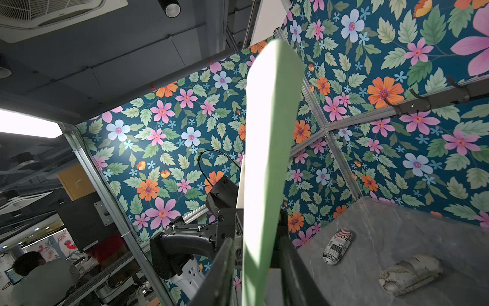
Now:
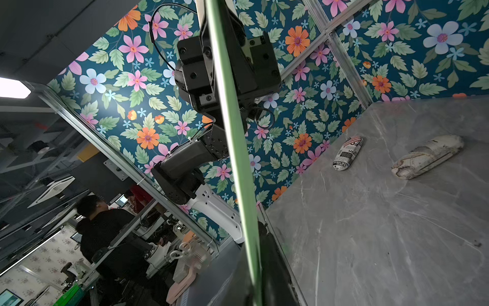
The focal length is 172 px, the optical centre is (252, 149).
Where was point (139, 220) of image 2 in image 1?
[107, 277]
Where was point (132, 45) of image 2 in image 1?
[162, 108]
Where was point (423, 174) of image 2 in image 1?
[408, 294]
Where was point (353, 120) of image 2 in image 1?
[344, 208]
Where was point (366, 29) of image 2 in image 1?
[357, 138]
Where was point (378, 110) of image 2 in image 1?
[367, 205]
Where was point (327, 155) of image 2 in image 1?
[317, 241]
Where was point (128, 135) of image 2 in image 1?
[130, 183]
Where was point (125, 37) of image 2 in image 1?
[159, 101]
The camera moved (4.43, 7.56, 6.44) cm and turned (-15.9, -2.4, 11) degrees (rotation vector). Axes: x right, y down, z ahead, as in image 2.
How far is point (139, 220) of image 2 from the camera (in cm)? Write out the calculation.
Match in image 1: (107, 277)
Lens distortion: small, but non-square pixels can throw off triangulation
Depth by eye: about 82.3 cm
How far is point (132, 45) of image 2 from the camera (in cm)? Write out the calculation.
Match in image 1: (162, 108)
Lens distortion: small, but non-square pixels can throw off triangulation
Depth by eye: about 66.9 cm
